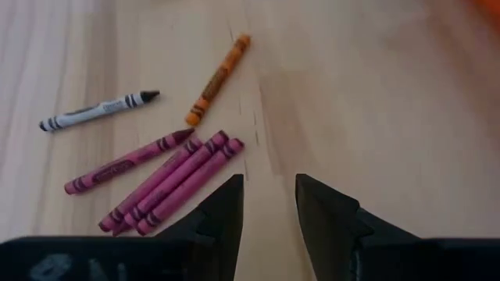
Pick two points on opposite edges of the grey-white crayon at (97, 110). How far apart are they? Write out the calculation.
Real size ≈ 9.7 cm
Opposite edges: (40, 127), (159, 93)
Size in the image = √((159 - 40)² + (127 - 93)²) = 124 px
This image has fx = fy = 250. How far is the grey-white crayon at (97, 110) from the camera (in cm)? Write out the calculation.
Depth = focal length · real size / size in the image = 250 · 9.7 / 124 = 19.6 cm
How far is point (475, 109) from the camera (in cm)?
15.5
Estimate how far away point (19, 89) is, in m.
0.215
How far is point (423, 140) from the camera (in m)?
0.153
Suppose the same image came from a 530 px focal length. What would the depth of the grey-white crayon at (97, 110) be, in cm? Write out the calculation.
Depth = focal length · real size / size in the image = 530 · 9.7 / 124 = 41.5 cm
